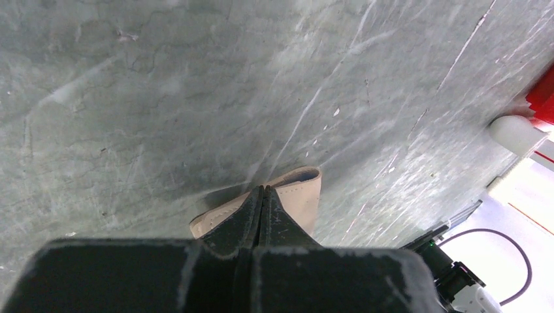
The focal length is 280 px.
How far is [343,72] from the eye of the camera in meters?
0.139

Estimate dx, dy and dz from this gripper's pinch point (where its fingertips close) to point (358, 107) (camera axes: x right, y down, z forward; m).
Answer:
(0.055, -0.047, 0.017)

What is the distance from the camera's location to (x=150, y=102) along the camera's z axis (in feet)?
0.319

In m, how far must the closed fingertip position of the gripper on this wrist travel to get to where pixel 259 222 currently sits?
0.055

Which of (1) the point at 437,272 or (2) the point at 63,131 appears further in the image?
(1) the point at 437,272

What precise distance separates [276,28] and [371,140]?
0.403 ft

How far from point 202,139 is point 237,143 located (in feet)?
0.059

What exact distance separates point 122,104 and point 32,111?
2.3cm

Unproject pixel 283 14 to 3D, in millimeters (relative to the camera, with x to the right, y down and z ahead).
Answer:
(3, -53, 103)

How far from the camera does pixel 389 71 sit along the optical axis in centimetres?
15.9

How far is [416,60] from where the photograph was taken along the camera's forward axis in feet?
0.549

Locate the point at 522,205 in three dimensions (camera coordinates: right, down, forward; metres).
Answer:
(0.544, 0.105, 0.615)

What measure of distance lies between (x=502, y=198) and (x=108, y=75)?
0.791 metres

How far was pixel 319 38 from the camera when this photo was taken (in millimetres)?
118

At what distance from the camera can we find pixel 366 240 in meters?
0.369

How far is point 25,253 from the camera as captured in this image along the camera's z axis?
10.8 centimetres

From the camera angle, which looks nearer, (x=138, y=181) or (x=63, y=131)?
(x=63, y=131)

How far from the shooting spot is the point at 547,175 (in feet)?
2.050

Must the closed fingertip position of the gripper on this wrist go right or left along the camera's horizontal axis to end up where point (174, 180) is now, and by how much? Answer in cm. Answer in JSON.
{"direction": "left", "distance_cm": 3.9}

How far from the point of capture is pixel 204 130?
0.384ft

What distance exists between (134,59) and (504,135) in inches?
15.10

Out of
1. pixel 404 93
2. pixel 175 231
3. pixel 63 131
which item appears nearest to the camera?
pixel 63 131

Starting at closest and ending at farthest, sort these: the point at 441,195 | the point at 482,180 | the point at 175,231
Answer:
1. the point at 175,231
2. the point at 441,195
3. the point at 482,180

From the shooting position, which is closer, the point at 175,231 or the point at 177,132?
the point at 177,132

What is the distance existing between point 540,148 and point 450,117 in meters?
0.133

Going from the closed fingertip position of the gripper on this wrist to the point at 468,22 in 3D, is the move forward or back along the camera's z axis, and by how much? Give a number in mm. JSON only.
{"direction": "forward", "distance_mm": 22}

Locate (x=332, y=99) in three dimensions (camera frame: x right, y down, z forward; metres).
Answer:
(0.030, -0.031, 0.149)
